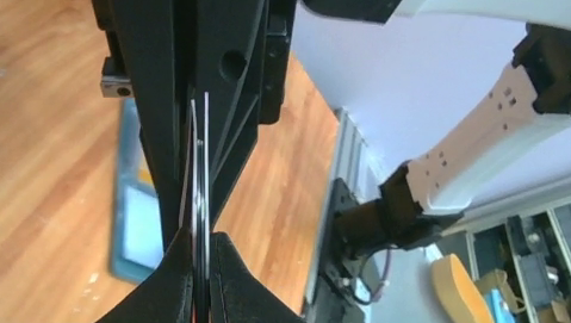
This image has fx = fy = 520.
- the surface at x=390, y=76 distance from lens: 35.9 in.
- camera-to-surface at x=18, y=111 distance: 12.7 in.
- the surface at x=281, y=318 z-depth: 3.2 in.
- the surface at x=498, y=260-the surface at x=546, y=45 closer to camera: The surface at x=546, y=45.
- the surface at x=47, y=80 or the surface at x=417, y=285 in front: The surface at x=47, y=80.
- range the surface at x=390, y=76 to the surface at x=546, y=45: 19.3 in.
- the surface at x=281, y=318 / the surface at x=18, y=111 distance: 12.0 in.
